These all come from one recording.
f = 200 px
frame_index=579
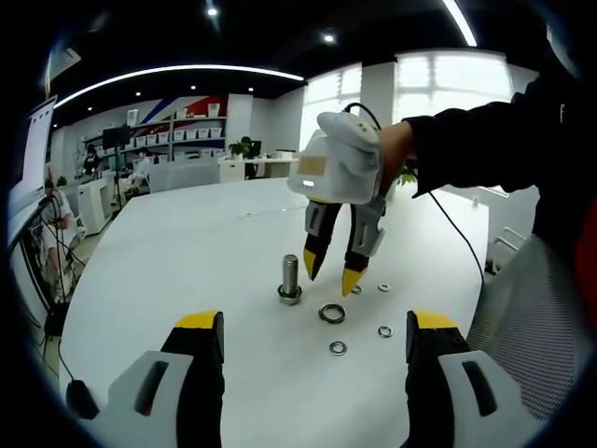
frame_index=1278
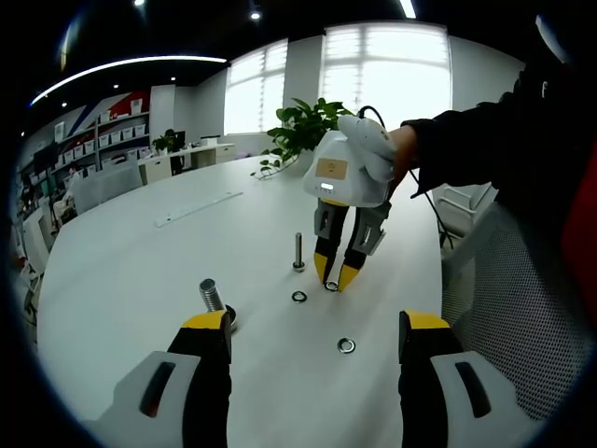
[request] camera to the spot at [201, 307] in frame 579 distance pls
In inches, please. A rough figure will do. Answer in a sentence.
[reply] Its depth is about 9 inches.
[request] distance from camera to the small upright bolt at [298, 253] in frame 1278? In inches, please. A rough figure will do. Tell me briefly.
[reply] 11 inches, roughly.
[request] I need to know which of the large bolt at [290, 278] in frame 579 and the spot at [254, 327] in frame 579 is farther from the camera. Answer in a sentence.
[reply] That's the large bolt at [290, 278] in frame 579.
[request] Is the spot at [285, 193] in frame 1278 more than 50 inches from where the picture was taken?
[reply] No.
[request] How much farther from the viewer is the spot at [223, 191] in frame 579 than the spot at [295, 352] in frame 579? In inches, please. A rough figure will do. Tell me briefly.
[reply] by 26 inches
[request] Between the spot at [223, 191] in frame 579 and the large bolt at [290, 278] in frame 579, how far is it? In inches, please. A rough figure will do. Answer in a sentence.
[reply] It comes to 29 inches.
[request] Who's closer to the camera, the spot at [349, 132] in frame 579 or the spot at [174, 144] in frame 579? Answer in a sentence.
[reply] Pretty sure it's the spot at [349, 132] in frame 579.
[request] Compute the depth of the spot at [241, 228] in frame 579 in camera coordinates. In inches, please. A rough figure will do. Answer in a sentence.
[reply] That's 19 inches.
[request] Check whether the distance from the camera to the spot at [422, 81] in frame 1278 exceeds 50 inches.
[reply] Yes.
